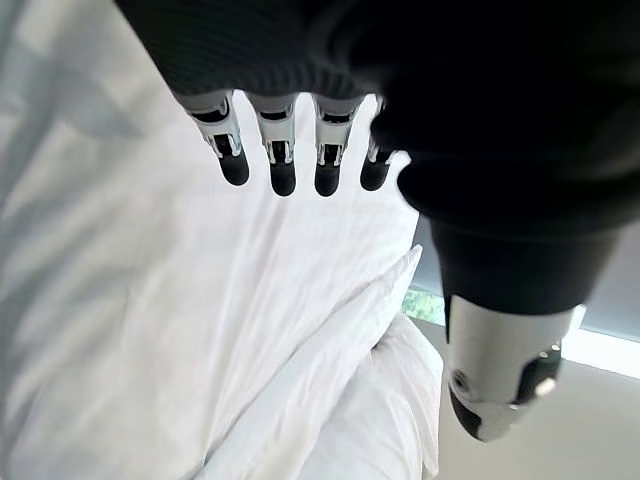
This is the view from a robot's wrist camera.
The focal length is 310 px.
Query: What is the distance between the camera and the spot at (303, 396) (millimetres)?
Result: 495 mm
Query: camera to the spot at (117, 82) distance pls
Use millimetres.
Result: 163 mm
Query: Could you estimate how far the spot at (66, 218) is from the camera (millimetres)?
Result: 164 mm
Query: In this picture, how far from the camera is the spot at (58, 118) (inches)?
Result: 5.8 in
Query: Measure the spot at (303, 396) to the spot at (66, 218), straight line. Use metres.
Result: 0.420 m
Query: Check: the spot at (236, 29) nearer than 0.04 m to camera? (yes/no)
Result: no
